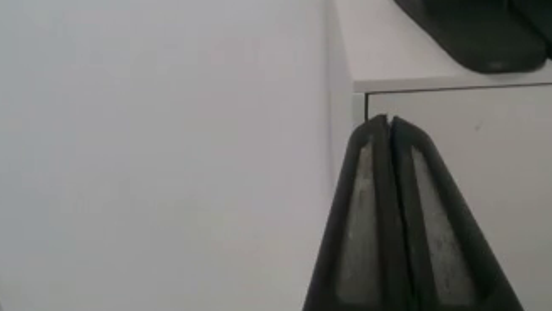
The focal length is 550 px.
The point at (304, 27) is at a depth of 49.0 centimetres.
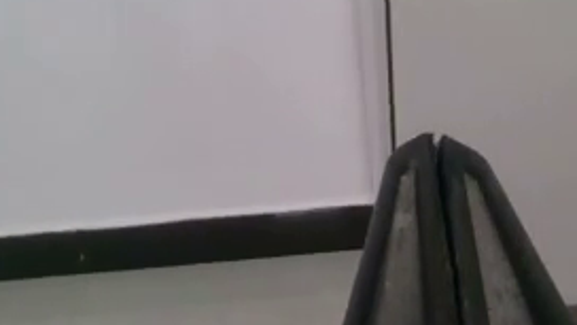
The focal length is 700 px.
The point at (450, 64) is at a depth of 37.7 centimetres.
